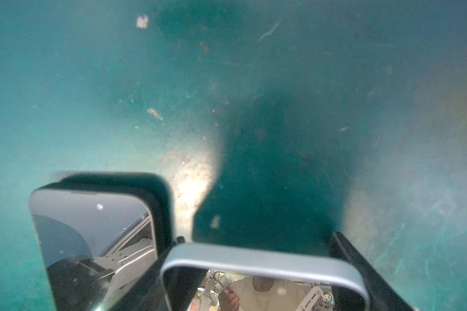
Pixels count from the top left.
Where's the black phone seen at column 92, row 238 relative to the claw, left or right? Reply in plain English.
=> Compared with the jaws, the black phone seen at column 92, row 238 is off to the left.
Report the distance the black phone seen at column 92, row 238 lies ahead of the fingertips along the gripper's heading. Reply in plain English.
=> Counting only the direction the gripper points, the black phone seen at column 92, row 238 is ahead of the jaw tips by 0.7 cm.
